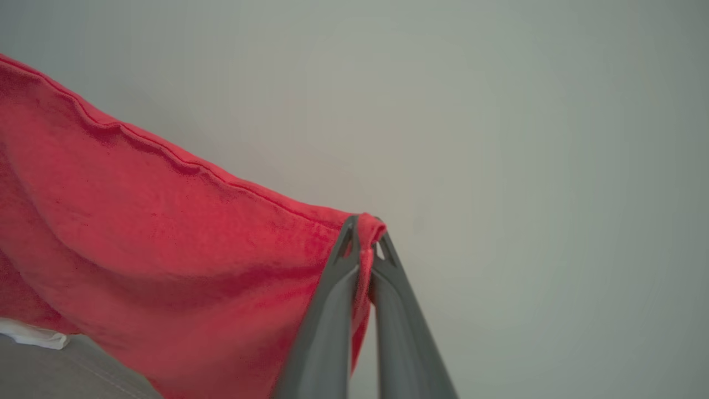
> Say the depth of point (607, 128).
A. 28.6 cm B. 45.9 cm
A.
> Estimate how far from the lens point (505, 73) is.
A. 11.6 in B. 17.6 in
A.
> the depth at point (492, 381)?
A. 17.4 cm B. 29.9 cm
B.
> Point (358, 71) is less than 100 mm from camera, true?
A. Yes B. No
B.
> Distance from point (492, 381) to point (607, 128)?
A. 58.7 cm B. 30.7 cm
B.
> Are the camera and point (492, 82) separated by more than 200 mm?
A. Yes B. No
A.
